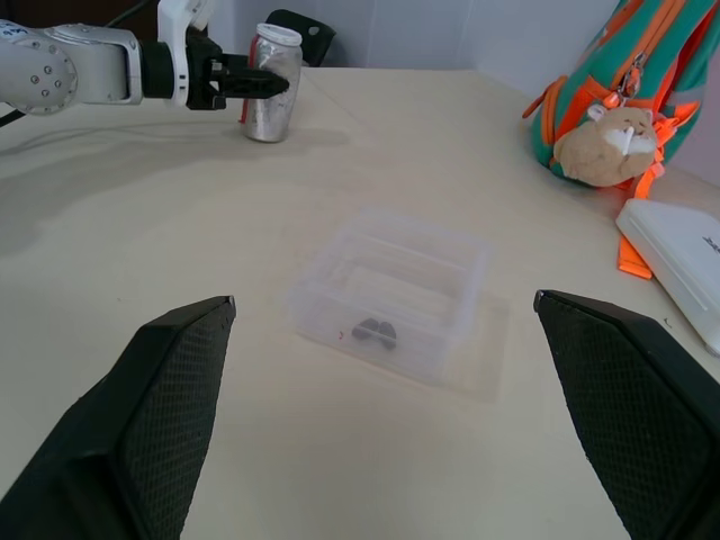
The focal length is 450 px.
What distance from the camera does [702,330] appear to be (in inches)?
12.75

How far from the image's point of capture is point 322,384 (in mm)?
246

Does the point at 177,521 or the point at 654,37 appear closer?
the point at 177,521

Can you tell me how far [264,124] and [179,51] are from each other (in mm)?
111

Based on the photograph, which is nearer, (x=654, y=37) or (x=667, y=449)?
(x=667, y=449)

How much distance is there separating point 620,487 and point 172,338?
3.04 inches

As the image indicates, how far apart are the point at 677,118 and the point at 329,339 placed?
509 mm

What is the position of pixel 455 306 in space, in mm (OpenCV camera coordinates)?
(71, 28, 312)

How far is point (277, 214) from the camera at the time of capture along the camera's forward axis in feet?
1.217

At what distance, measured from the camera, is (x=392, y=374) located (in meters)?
0.260

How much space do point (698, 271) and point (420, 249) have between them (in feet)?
0.719

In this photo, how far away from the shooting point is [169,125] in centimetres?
47.0

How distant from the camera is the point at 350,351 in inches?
10.49

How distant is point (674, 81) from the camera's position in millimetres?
507

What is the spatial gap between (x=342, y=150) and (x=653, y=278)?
0.327m

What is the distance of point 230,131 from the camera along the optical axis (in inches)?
19.14

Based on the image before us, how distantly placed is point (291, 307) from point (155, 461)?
22.7cm

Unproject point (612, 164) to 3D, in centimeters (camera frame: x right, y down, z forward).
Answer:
(25.1, -9.9, 42.9)

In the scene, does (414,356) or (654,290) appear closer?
(414,356)

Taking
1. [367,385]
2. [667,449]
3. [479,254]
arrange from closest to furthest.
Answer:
[667,449] < [367,385] < [479,254]

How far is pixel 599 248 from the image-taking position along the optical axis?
41.4cm

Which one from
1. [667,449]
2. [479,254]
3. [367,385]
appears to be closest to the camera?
[667,449]

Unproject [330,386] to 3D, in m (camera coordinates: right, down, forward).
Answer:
(-0.013, 0.066, 0.246)
